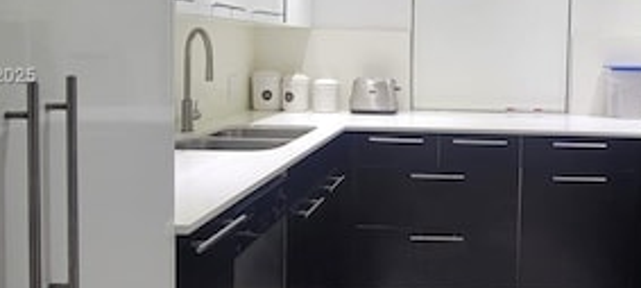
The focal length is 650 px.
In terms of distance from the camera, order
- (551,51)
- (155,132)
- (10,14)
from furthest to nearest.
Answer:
(551,51) > (155,132) > (10,14)

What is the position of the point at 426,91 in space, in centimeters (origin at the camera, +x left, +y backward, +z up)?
(-62, -374, 30)

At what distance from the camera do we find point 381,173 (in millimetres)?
3155

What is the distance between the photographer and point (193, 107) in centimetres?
290

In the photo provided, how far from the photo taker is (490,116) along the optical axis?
349cm

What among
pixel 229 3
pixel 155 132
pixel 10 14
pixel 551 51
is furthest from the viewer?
pixel 551 51

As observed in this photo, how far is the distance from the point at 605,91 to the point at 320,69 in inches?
64.2

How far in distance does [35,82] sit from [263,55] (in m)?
2.92

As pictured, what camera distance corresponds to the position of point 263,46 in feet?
12.5

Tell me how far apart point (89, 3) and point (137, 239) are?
1.41ft

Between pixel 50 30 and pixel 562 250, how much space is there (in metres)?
2.63

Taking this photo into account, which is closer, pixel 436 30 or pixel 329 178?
pixel 329 178

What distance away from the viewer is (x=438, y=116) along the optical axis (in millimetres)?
3502

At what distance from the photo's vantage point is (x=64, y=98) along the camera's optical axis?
1.00 meters

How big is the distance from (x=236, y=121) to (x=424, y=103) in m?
1.10

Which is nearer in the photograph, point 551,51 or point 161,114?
point 161,114

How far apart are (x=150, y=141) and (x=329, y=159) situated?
1.64 m

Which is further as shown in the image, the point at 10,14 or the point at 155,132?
the point at 155,132

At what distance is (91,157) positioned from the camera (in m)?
1.08

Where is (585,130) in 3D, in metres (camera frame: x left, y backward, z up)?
(-1.25, -2.90, 0.05)

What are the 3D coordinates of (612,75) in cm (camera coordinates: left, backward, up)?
(-160, -333, 36)

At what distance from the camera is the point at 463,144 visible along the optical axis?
305 centimetres

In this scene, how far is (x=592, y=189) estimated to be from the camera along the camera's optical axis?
293 cm
